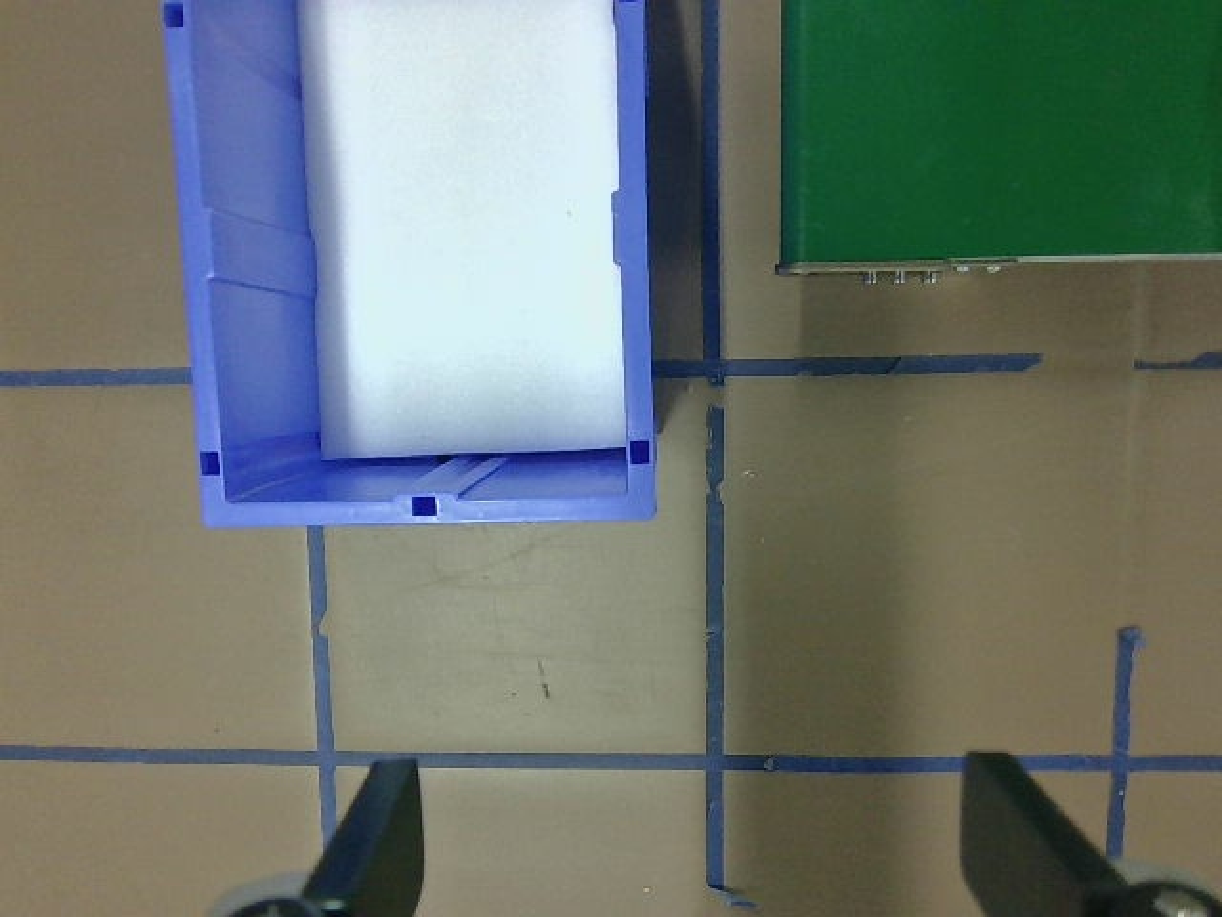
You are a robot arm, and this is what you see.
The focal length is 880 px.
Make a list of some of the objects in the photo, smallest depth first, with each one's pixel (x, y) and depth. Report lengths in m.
- blue plastic bin: [233, 73]; 0.408 m
- white foam sheet: [463, 155]; 0.476 m

